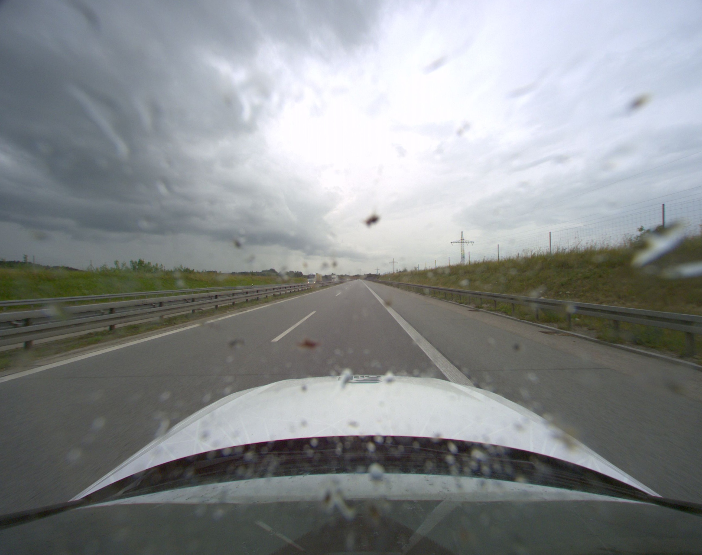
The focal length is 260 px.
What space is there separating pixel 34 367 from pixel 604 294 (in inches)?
572

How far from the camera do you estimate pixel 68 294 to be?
20.4 m

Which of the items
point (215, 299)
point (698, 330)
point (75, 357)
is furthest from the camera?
point (215, 299)

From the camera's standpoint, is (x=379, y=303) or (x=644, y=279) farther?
(x=379, y=303)

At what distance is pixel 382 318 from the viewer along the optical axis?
10065 millimetres

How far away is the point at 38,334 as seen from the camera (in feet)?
19.0

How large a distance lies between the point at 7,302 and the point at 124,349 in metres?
19.8

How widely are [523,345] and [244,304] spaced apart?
1494 cm

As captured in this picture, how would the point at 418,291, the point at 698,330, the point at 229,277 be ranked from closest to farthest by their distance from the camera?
the point at 698,330 < the point at 418,291 < the point at 229,277

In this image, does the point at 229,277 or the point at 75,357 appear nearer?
the point at 75,357

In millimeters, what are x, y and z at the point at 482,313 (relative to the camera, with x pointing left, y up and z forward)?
(-5409, -1567, 11219)

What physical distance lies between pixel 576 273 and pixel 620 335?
19.5 feet

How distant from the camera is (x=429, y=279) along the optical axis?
1216 inches

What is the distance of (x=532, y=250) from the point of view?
57.5ft

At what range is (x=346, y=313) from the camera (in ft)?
37.8

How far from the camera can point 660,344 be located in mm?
5308

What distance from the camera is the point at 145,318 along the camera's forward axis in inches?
343

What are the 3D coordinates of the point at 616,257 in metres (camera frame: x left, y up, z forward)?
(-9.65, 0.68, 9.72)

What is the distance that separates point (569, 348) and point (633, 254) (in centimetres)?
664

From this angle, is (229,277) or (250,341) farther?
(229,277)

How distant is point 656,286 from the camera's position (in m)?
7.34

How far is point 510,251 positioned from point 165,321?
66.4 feet

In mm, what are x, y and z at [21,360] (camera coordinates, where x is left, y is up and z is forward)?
(6697, -1671, 5266)
